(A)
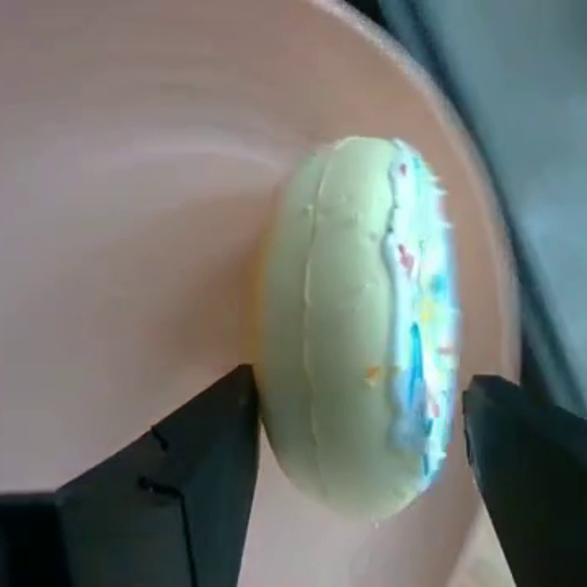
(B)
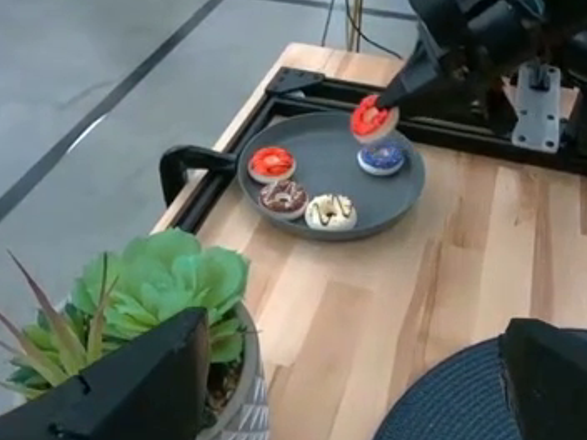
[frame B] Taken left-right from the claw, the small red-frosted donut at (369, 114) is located 42 millimetres to the right.
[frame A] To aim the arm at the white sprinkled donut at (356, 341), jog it 4 millimetres to the left and 18 millimetres up.
